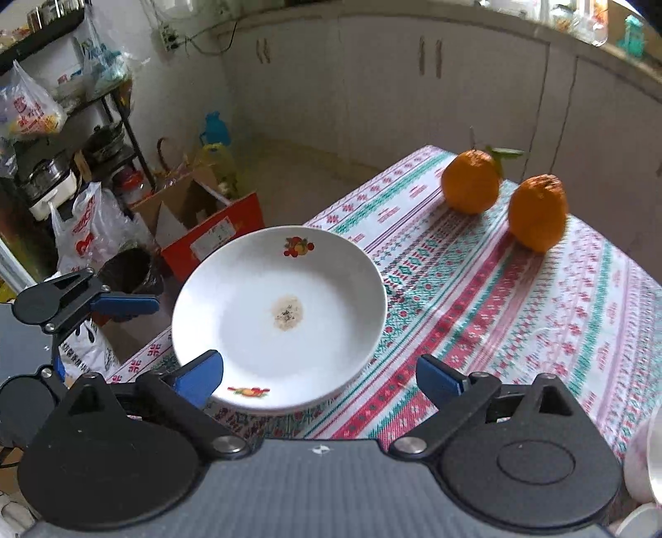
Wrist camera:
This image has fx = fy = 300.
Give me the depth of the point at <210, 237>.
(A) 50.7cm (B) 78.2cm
(B)
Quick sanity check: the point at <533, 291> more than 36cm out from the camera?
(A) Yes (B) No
(B)
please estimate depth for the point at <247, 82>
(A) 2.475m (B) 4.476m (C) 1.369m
(C)
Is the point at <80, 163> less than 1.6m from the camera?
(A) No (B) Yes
(B)
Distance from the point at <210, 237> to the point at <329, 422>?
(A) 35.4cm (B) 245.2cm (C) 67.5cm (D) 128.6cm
(C)
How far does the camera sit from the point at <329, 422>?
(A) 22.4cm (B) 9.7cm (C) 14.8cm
(A)
